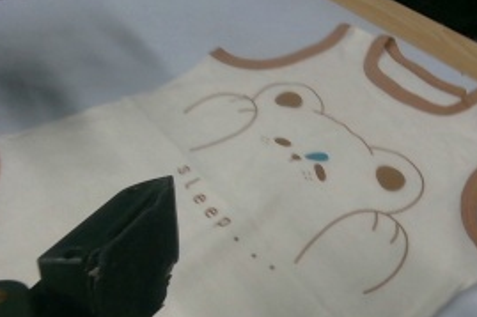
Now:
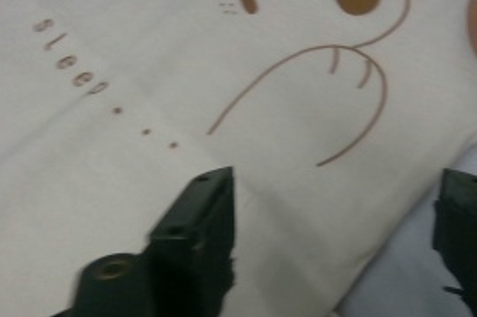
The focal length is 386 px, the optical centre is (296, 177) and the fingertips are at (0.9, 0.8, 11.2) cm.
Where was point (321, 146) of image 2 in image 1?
[366, 280]
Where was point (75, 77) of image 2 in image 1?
[206, 209]
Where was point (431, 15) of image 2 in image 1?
[438, 197]
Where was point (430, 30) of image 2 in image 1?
[436, 209]
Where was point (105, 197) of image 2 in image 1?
[229, 298]
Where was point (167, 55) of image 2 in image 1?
[267, 204]
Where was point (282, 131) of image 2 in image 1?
[342, 267]
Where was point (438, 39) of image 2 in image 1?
[442, 216]
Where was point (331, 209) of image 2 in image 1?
out of view
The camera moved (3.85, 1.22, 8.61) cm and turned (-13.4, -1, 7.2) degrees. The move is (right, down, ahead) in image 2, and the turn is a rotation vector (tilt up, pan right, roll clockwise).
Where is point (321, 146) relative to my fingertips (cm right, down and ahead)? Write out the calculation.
Same point in image 1: (366, 280)
Lens distortion: small
With the camera's turn undone = (366, 280) rotated by (13.4, 1, -7.2) degrees = (377, 178)
Shift in x = 377 − 321 = 56 px
Pixels from centre = 377 − 296 = 81 px
Depth = (focal length × move right − pixels from centre × move ahead) / shift = (386 × 3.85 − 81 × 8.61) / 56 = (1486.1 − 697.41) / 56 = 788.69 / 56 = 14.1 cm
Right of the camera = (x − centre x) × depth / focal length = (321 − 296) × 14.1 / 386 = 0.9 cm
Down from the camera = (y − centre y) × depth / focal length = (146 − 177) × 14.1 / 386 = -1.1 cm
Offset = (right, down, depth) − fingertips = (0.9, -1.1, 14.1) − (0.9, 0.8, 11.2) = (0.0, -1.9, 2.9) cm
Between the fingers? no
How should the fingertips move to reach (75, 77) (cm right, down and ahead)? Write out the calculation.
Same point in image 1: (206, 209)
Lens distortion: small
With the camera's turn undone = (206, 209) rotated by (13.4, 1, -7.2) degrees = (212, 129)
Shift in x = 212 − 75 = 137 px
Pixels from centre = 212 − 296 = -84 px
Depth = (focal length × move right − pixels from centre × move ahead) / shift = (386 × 3.85 − (-84) × 8.61) / 137 = (1486.1 − (-723.24)) / 137 = 2209.34 / 137 = 16.1 cm
Right of the camera ≈ -9.3 cm
Down from the camera ≈ -4.3 cm
Offset = (right, down, depth) − fingertips = (-9.3, -4.3, 16.1) − (0.9, 0.8, 11.2) = (-10.2, -5.1, 4.9) cm
Between the fingers? no
